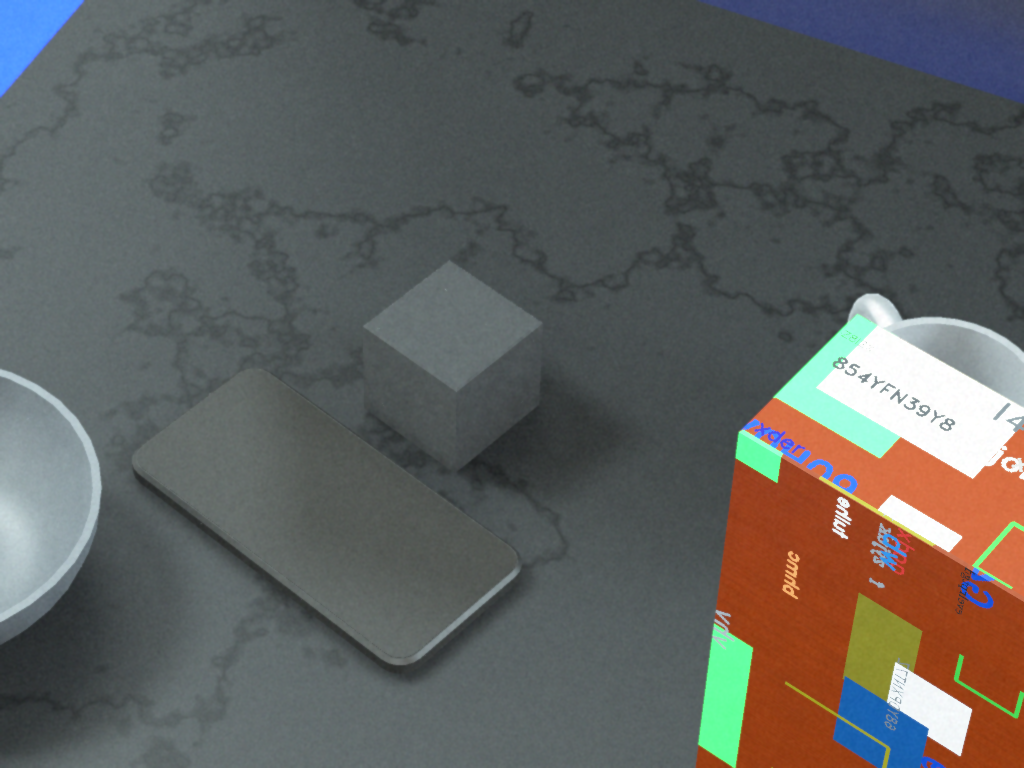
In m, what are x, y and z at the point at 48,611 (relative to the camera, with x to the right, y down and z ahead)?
(-0.166, 0.082, 1.044)

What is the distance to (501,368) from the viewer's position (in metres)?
1.075

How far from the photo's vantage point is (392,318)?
1.080 metres

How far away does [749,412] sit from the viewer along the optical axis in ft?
3.665

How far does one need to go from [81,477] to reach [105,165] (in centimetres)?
19.7

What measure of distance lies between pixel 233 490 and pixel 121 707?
3.89 inches

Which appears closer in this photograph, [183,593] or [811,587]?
[811,587]

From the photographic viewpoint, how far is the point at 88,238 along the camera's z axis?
117.0 centimetres

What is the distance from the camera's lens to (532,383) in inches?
43.38

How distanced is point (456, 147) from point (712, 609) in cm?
25.8

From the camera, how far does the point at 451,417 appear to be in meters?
1.070

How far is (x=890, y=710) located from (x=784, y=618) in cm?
3.7

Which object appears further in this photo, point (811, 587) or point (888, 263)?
point (888, 263)

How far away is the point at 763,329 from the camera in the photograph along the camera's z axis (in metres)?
1.147

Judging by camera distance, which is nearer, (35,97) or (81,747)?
(81,747)

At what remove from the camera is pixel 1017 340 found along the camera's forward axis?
1.146 metres

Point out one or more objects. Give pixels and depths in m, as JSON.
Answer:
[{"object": "block", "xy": [452, 365], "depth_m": 1.065}]

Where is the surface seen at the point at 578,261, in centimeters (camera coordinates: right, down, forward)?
(2.7, -4.9, 116.9)
